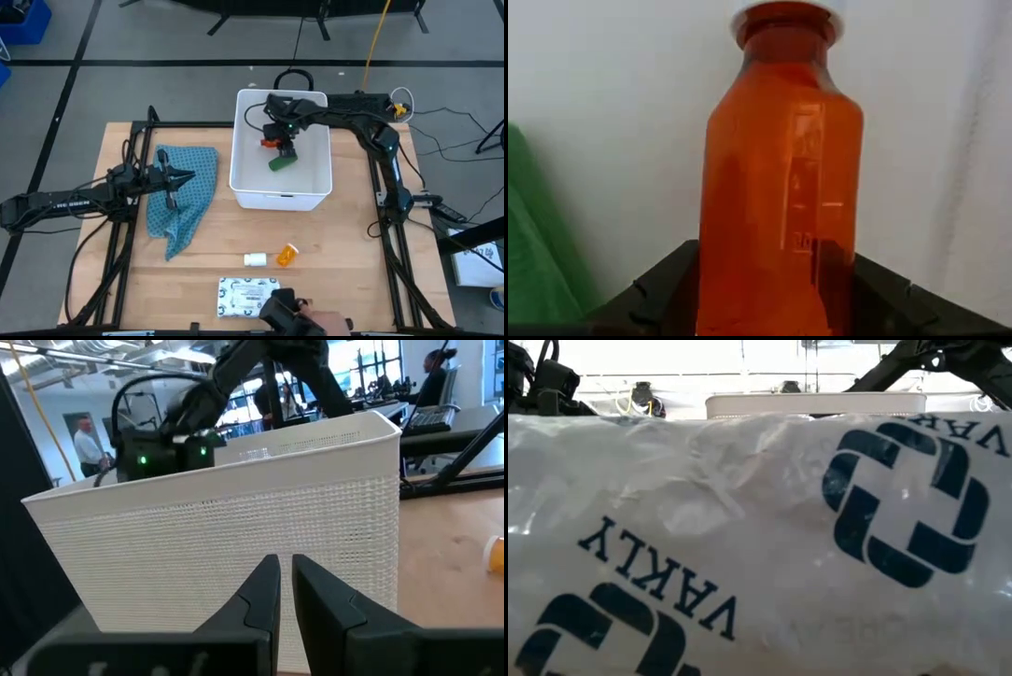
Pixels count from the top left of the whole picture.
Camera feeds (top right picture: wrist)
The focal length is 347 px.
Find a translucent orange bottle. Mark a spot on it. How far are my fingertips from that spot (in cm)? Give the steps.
Where the fingertips would meet: pixel (758, 253), depth ~ 10.9 cm
Translucent orange bottle: pixel (779, 204), depth ~ 7.9 cm
Forward = object depth - fingertip depth = 7.9 - 10.9 = -3.0 cm
Right of the fingertips ~ 0.2 cm
Down from the fingertips ~ -1.6 cm
Straight-line distance = sqrt(forward**2 + right**2 + down**2) = sqrt((-3.0)**2 + 0.2**2 + (-1.6)**2) = 3.4 cm
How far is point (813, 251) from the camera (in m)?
0.08
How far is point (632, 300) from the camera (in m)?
0.07
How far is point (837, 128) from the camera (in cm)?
7.9
